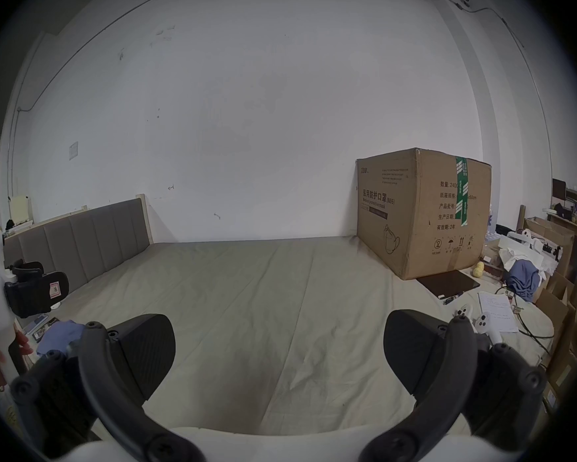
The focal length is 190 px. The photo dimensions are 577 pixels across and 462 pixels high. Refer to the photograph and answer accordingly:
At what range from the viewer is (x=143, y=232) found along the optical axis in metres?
1.093

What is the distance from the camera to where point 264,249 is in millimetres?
1029

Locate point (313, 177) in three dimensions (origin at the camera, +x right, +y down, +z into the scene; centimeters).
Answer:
(15.7, -32.5, 112.2)

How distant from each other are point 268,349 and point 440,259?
739 millimetres

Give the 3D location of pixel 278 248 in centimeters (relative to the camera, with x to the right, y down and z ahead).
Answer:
(-5.3, 9.5, 104.4)

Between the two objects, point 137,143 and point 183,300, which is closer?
point 183,300

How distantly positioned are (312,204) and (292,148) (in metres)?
0.373

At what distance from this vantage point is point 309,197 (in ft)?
3.794

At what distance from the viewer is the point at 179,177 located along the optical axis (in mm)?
1105

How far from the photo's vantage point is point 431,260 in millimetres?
623

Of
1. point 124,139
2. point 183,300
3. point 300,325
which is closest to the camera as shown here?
point 300,325

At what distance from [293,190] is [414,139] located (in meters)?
0.936

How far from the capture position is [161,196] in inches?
44.75

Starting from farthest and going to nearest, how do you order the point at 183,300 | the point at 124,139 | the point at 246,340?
the point at 124,139 > the point at 183,300 > the point at 246,340

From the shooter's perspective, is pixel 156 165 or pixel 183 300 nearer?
pixel 183 300

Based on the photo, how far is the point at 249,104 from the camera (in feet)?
3.218

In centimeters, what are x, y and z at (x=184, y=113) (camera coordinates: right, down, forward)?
(-69.5, -79.8, 97.7)

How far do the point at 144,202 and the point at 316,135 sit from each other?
1301mm

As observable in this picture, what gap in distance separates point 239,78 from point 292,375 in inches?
57.06

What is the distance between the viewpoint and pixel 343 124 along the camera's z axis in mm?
1021

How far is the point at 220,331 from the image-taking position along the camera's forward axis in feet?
1.442

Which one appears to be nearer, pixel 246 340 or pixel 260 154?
pixel 246 340

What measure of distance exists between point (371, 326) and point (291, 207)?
0.862m
